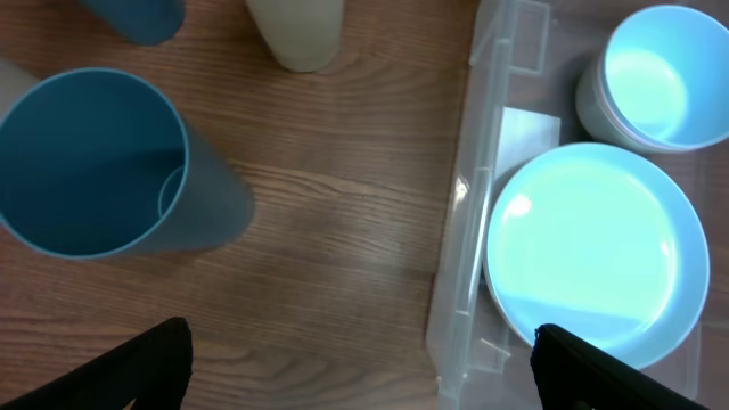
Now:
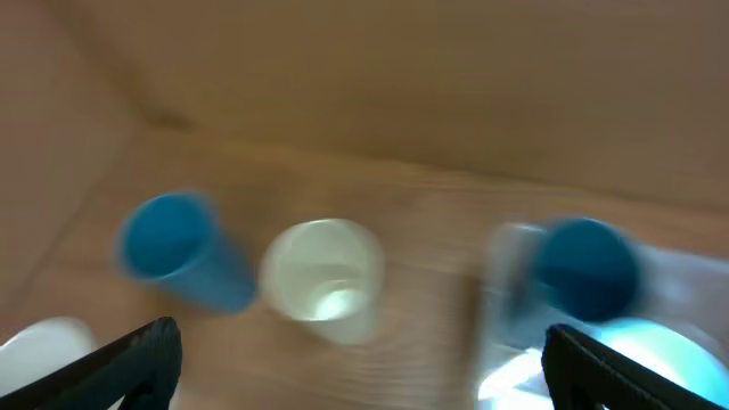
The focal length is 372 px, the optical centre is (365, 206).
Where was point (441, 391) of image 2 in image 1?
[423, 115]
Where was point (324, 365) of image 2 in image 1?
[278, 96]
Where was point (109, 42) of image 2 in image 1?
out of view
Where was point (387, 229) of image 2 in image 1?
out of view
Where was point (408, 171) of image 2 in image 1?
out of view
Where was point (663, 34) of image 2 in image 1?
out of view
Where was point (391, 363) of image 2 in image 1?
[362, 90]
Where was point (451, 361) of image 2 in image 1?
[434, 84]
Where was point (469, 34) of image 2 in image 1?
out of view
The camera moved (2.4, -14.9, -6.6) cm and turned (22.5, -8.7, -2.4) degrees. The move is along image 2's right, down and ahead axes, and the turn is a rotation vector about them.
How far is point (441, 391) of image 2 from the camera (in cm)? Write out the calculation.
In image 1: (423, 115)
Lens distortion: small
Corrected for the turn = (423, 115) rotated by (-22.5, 8.7, 2.4) degrees = (483, 267)
Shift in y = 267 - 391 = -124 px
Pixels from centre = 267 - 206 = 61 px
Depth = (focal length * move down - pixels from centre * move ahead) / shift = (372 * (-14.9) - 61 * (-6.6)) / (-124) = (-5542.8 - (-402.6)) / (-124) = -5140.2 / (-124) = 41.5 cm
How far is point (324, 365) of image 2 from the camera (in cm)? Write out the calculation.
In image 1: (278, 96)
Lens distortion: small
Corrected for the turn = (278, 96) rotated by (-22.5, 8.7, 2.4) degrees = (340, 244)
Shift in y = 244 - 365 = -121 px
Pixels from centre = 244 - 206 = 38 px
Depth = (focal length * move down - pixels from centre * move ahead) / shift = (372 * (-14.9) - 38 * (-6.6)) / (-121) = (-5542.8 - (-250.8)) / (-121) = -5292 / (-121) = 43.7 cm
